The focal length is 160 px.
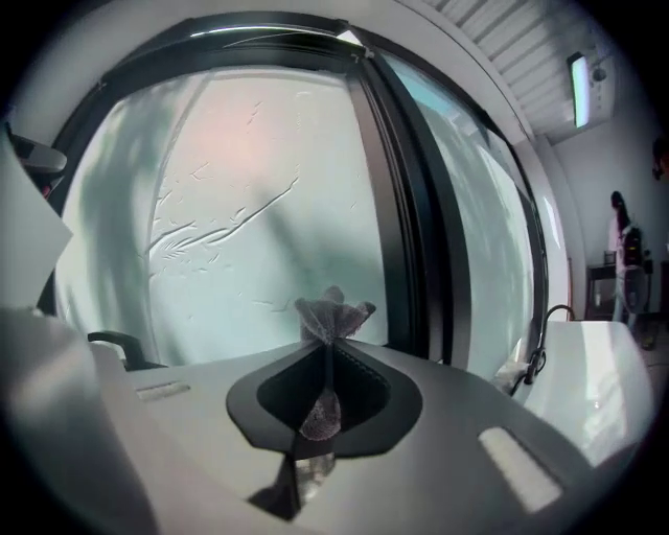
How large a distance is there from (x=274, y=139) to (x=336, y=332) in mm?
333

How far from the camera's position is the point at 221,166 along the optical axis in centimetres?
20.9

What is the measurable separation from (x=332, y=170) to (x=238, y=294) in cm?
26.2

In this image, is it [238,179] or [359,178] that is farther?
[359,178]

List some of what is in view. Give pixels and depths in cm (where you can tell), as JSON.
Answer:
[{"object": "glass", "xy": [241, 209]}, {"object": "small grey cloth", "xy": [332, 315], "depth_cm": 10.9}]

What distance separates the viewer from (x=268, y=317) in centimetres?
20.9

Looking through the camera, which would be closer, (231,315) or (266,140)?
(231,315)

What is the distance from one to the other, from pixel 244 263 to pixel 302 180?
0.547 ft

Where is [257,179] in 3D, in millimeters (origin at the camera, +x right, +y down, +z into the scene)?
(-125, -141, 226)

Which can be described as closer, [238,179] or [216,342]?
[216,342]

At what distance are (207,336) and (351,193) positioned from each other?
33.1cm

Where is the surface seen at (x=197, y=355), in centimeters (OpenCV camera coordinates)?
(-20.4, 13.6, 17.2)

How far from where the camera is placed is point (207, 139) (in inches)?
7.88

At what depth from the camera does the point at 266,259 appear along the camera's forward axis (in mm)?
218

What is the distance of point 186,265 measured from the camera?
0.185m

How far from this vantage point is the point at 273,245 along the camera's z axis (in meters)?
0.223

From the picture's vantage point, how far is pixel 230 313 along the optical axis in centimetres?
19.5

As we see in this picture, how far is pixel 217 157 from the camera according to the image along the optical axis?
20.7 cm
